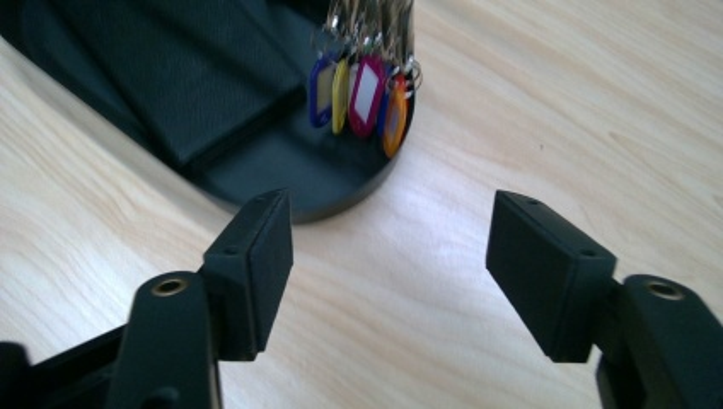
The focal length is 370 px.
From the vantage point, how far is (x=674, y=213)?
23.8 centimetres

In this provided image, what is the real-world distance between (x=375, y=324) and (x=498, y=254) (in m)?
0.12

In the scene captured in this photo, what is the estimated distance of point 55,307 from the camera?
19.9cm

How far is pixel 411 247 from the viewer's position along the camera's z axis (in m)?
0.22

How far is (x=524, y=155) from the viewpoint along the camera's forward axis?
245 millimetres

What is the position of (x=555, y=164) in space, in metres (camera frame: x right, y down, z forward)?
(0.128, -0.026, 0.244)

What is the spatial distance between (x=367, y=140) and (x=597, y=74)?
7.15 inches

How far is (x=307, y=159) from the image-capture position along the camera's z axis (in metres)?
0.23

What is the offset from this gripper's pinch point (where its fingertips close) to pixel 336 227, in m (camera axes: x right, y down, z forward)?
(-0.023, 0.007, 0.109)

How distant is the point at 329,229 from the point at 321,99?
0.08 meters

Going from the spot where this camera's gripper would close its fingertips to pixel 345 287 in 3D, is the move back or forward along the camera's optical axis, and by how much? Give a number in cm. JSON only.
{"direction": "forward", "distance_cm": 9.8}

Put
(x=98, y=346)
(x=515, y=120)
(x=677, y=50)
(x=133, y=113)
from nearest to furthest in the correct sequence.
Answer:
(x=98, y=346) → (x=133, y=113) → (x=515, y=120) → (x=677, y=50)

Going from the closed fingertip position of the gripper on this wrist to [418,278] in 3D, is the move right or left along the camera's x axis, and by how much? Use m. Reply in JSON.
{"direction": "right", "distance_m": 0.025}

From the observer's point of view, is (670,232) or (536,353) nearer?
(536,353)

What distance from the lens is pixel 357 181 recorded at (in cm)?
22.8

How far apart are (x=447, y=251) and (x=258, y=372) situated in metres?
0.12

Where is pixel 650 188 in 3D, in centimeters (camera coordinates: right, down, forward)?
(19.1, -1.1, 24.3)

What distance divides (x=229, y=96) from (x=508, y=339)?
0.22 m

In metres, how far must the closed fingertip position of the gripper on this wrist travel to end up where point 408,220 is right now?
0.12

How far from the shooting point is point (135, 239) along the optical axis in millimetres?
213

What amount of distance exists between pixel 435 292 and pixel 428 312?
12mm

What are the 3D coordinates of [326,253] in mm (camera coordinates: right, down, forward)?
(-20, 28, 216)

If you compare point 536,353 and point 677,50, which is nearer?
point 536,353

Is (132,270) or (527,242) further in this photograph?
(132,270)

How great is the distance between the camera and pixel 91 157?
227 millimetres

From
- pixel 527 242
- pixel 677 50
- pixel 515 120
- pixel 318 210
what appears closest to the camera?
pixel 527 242

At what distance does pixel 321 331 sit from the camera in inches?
7.97
